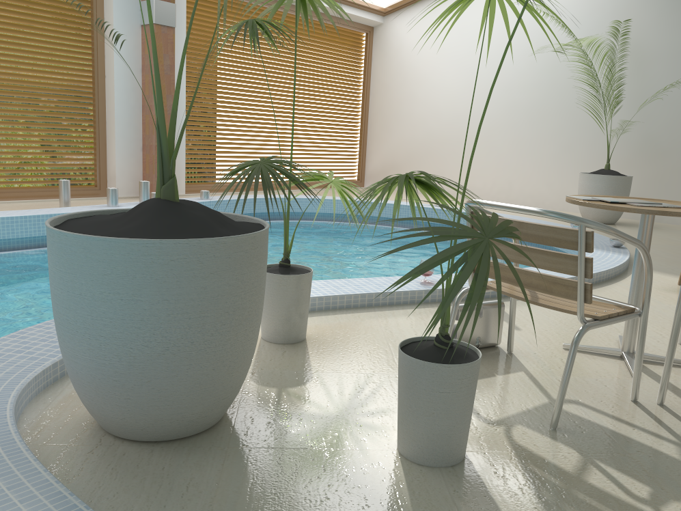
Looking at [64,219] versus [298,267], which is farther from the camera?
[298,267]

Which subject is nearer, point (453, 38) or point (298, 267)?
point (298, 267)

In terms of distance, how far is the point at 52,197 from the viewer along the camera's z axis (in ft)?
24.4

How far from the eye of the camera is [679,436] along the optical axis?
2.05 m

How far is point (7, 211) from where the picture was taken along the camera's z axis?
5.72m

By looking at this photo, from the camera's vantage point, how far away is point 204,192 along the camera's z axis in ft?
24.7

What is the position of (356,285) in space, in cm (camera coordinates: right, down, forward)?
(10, 18, 359)

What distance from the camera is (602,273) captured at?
441 centimetres

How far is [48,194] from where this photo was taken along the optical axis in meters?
7.39

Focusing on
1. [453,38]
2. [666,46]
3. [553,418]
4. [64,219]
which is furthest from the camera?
[453,38]

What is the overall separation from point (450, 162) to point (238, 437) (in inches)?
365

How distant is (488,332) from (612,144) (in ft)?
23.4

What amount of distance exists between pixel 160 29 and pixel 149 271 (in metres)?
6.87

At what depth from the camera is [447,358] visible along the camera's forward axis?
1.75 m

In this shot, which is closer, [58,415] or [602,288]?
[58,415]

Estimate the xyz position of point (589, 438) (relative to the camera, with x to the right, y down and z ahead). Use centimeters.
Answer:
(82, 61, 200)

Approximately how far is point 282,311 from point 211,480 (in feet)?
3.68

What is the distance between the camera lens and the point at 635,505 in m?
1.64

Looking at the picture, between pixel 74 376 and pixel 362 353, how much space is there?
4.16 feet

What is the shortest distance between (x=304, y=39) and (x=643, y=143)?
18.6ft

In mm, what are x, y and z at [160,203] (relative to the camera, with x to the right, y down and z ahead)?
(-536, -154, 1810)

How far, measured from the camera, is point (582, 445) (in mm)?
1951

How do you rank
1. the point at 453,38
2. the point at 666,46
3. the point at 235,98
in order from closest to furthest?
1. the point at 666,46
2. the point at 235,98
3. the point at 453,38
